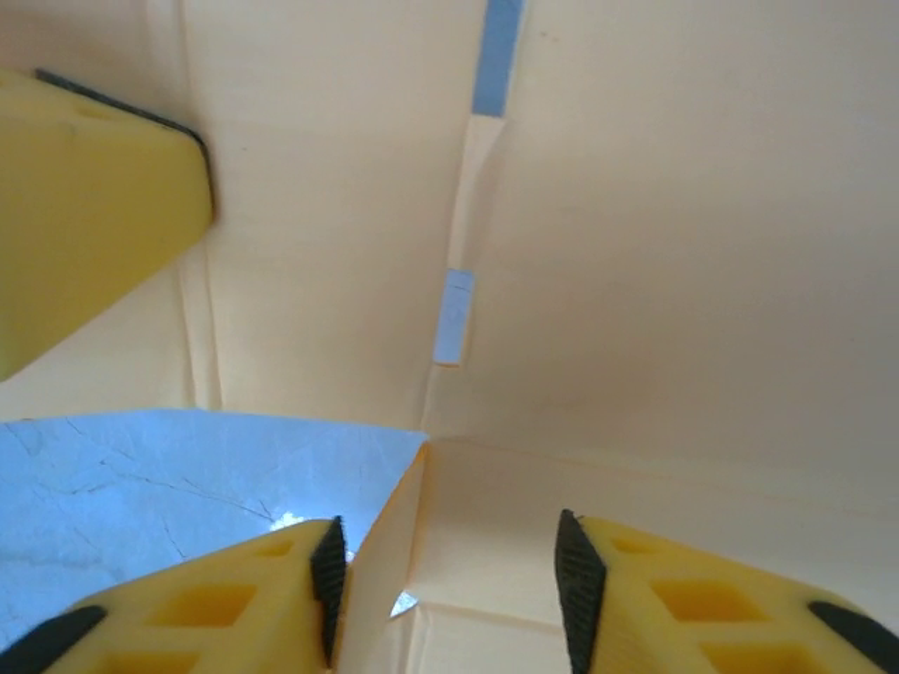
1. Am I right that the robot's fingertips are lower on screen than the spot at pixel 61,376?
Yes
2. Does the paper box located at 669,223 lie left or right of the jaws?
Right
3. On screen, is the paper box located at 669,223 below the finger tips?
No
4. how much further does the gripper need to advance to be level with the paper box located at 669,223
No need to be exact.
8cm
